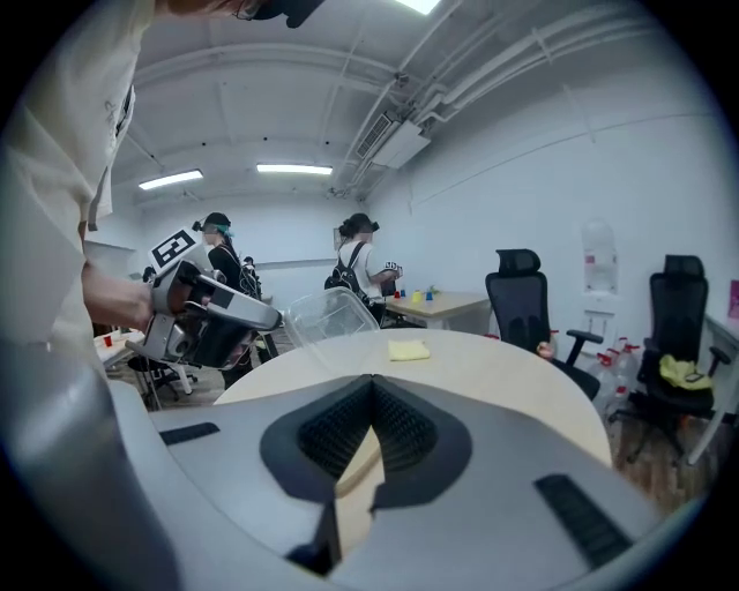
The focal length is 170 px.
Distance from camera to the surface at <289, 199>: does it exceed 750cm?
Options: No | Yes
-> No
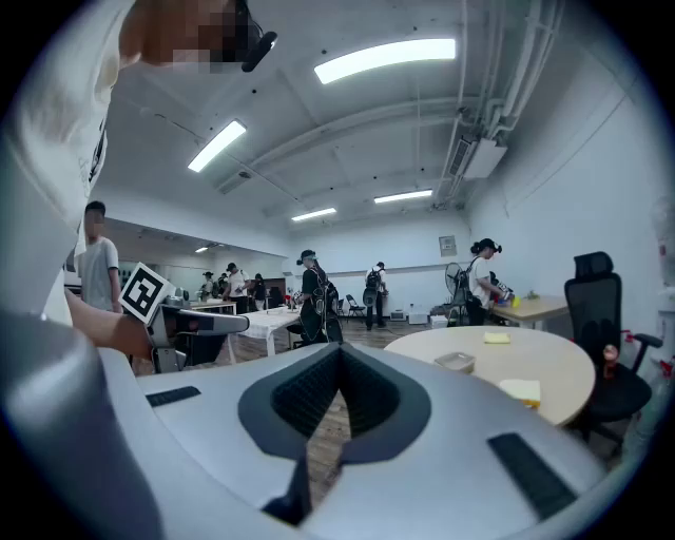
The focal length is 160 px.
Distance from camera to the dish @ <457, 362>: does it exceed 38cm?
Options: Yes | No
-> Yes
